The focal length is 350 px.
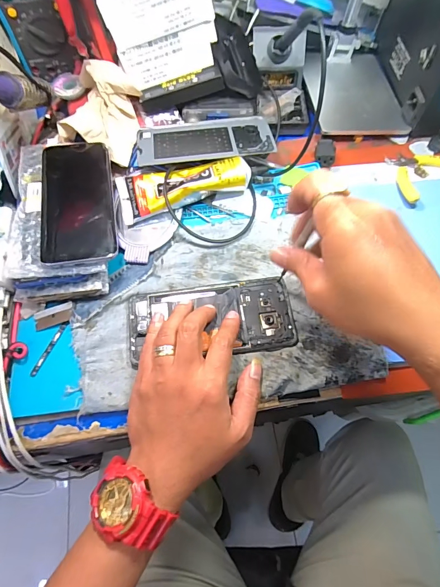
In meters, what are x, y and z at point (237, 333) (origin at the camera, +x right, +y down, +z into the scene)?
(0.017, 0.037, 0.332)

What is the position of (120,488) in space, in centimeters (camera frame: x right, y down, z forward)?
(-7.8, 15.3, 27.8)

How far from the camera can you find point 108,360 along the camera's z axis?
0.34 metres

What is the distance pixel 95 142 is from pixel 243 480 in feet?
3.13

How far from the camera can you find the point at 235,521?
3.204 feet

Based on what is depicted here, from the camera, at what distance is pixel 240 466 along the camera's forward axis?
102.2 centimetres

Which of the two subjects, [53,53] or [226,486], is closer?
[53,53]

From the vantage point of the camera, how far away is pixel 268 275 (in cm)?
37.8

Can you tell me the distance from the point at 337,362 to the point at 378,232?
149 mm

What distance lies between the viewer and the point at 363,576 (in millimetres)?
451

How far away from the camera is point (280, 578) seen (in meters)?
0.53

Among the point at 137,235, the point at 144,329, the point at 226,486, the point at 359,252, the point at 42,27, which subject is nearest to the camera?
the point at 359,252

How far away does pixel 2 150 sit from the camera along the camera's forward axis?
36.7 centimetres

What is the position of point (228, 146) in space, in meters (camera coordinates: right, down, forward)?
(0.009, -0.171, 0.410)

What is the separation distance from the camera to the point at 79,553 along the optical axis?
27.2 centimetres

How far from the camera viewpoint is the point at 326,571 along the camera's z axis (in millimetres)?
472

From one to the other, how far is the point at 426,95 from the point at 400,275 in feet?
1.04

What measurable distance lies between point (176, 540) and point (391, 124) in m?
0.63

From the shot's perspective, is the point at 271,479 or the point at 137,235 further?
the point at 271,479

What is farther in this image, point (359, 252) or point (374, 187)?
point (374, 187)

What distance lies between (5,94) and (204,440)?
37.4cm

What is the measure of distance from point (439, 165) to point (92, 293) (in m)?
0.43

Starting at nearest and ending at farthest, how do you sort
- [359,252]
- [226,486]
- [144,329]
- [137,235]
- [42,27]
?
[359,252] → [144,329] → [137,235] → [42,27] → [226,486]
